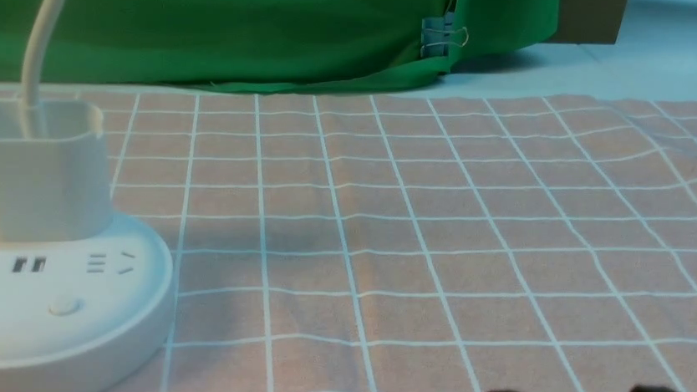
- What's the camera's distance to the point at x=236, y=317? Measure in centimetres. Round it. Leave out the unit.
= 38
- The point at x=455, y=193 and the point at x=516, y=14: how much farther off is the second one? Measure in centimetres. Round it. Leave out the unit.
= 18
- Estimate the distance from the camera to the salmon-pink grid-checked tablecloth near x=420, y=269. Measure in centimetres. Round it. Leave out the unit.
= 43
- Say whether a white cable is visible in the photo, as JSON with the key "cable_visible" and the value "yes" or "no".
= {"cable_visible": "yes"}
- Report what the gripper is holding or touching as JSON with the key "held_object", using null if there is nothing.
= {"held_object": null}
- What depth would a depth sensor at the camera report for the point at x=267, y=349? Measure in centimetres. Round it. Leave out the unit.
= 36
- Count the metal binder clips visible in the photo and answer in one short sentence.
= There is one binder clip visible.
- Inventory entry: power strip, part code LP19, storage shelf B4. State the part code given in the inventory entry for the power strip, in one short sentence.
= The part code for the power strip is LP19.
